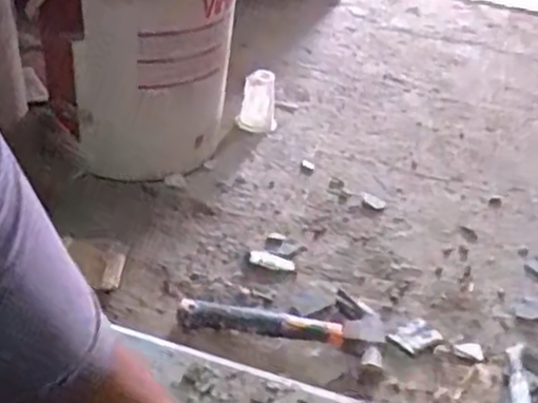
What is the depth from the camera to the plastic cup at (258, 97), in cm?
126.9
